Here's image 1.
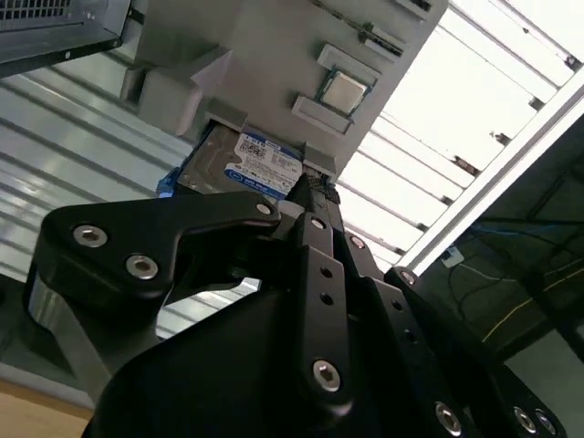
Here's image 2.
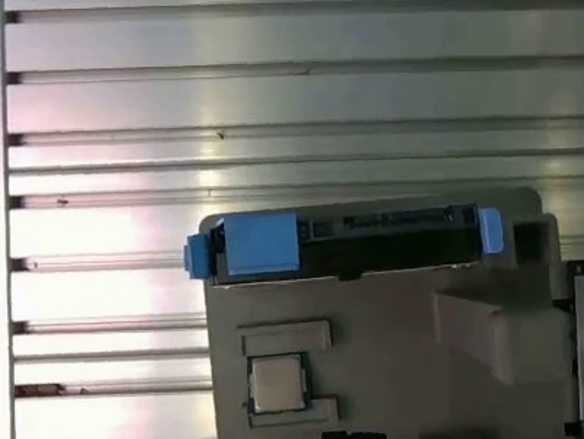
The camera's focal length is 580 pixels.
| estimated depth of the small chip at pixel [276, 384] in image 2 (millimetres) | 346 |
